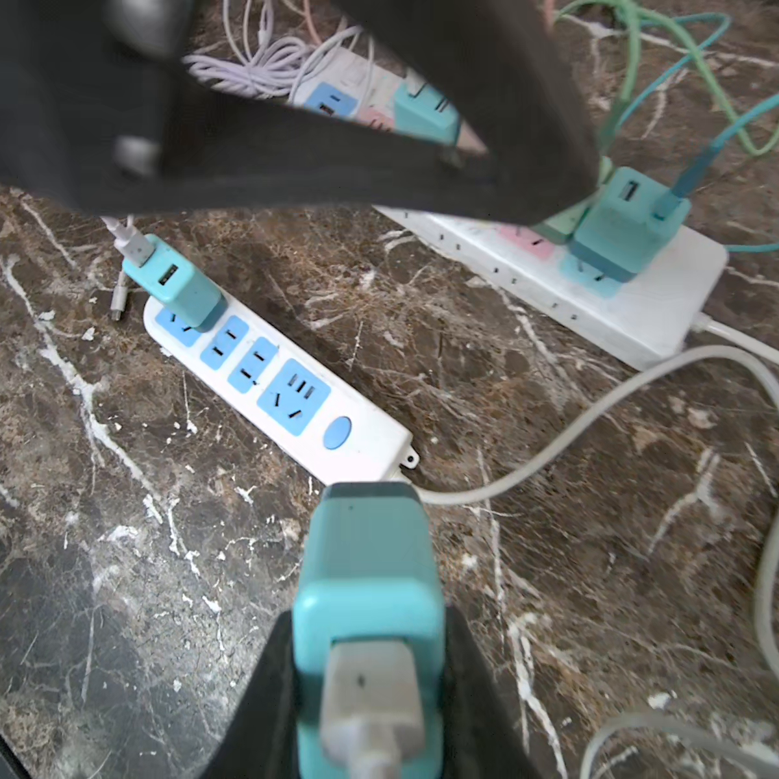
Operator: If the image were flipped left-to-right, on which side of the teal charger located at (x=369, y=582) would the plug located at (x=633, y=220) be, left or right?
Robot: left
Operator: Which of the teal charger or the plug would a wiper moving upward from the image's bottom border reach sooner?
Robot: the teal charger
Operator: For which would a laser rangefinder at the camera measure a longer light flight time: the plug or the teal charger?
Robot: the plug
Operator: If I put my fingers on the left side of the plug, from the camera's view, are they between the plug and the power strip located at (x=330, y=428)?
Robot: yes
Operator: To bring the camera into contact with one of the power strip or the white USB connector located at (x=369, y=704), which needs more travel?
Robot: the power strip
